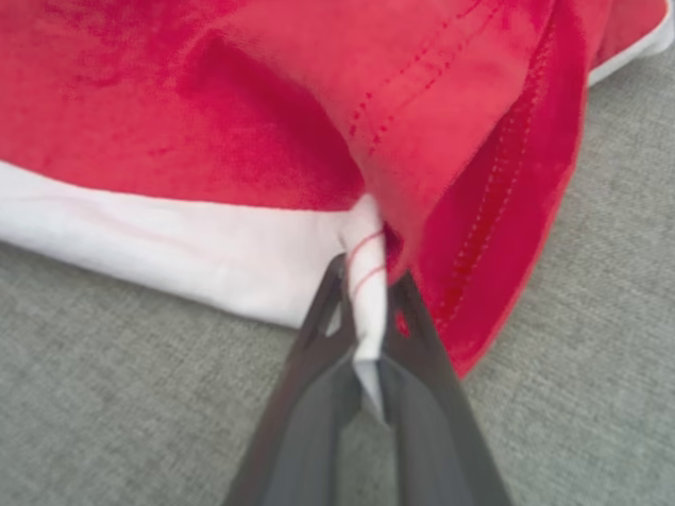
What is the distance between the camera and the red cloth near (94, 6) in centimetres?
11.6 cm or so.
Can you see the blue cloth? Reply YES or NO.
NO
